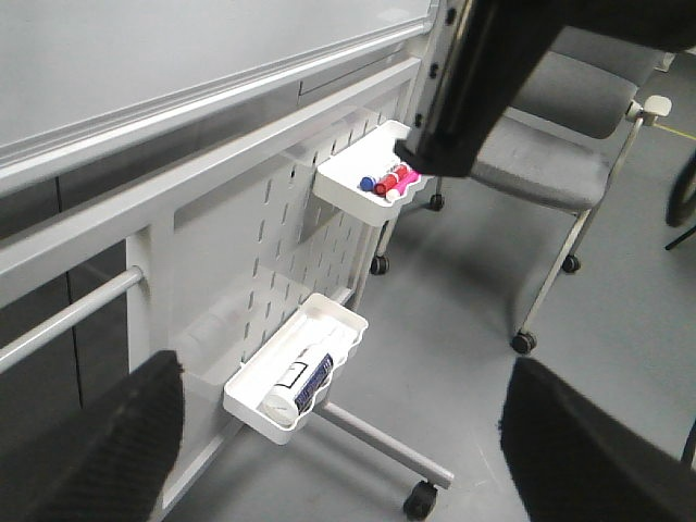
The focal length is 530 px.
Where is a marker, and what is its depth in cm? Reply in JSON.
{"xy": [405, 184], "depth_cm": 59.2}
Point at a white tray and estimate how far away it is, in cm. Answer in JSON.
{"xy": [320, 314], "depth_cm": 70.5}
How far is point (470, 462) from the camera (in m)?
1.18
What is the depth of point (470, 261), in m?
1.83
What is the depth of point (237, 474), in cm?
103.0
